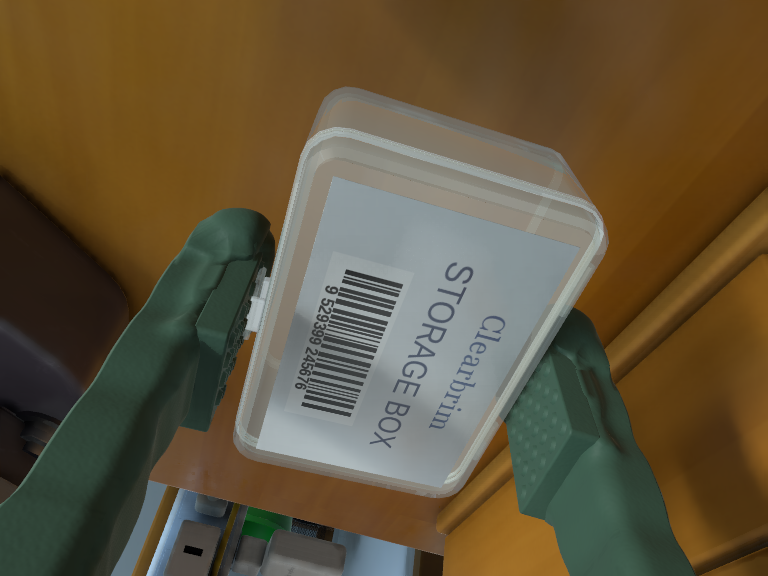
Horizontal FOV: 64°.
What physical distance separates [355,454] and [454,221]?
6.2cm

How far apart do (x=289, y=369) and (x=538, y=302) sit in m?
0.050

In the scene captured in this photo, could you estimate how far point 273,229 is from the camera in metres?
0.221

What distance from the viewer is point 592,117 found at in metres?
0.172

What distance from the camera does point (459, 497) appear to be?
13.65 inches

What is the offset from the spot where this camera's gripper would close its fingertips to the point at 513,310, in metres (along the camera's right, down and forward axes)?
(0.022, -0.003, -0.022)

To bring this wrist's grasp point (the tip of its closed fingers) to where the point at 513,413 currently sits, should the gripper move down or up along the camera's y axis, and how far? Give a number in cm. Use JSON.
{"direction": "down", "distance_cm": 2.0}

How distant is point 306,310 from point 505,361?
40 millimetres

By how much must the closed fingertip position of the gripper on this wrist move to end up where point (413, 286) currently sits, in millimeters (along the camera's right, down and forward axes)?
(4, -7, -25)

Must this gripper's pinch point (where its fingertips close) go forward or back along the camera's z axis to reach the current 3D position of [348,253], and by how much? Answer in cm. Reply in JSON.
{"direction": "back", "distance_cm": 2.9}

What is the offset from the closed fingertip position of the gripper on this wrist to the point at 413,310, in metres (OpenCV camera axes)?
(0.004, -0.003, -0.022)

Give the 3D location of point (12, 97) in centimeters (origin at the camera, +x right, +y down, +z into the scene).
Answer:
(-11.8, -6.1, 19.4)

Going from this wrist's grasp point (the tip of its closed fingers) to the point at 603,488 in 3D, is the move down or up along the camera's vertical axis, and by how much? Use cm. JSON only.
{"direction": "down", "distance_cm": 2.5}

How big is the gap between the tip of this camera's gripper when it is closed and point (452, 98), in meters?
0.074

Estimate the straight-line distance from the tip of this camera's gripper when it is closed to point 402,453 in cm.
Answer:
3.0

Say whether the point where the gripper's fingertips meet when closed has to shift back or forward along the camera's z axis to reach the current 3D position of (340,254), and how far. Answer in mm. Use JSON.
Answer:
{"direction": "back", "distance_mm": 29}

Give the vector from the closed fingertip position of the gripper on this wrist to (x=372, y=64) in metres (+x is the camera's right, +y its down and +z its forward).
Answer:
(-0.005, -0.069, 0.034)

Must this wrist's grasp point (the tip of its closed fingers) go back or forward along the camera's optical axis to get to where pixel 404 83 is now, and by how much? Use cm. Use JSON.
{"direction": "forward", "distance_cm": 3.7}

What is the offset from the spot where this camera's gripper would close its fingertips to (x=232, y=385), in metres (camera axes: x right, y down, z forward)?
(-0.077, 0.041, 0.165)

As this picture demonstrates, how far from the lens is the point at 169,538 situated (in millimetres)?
469
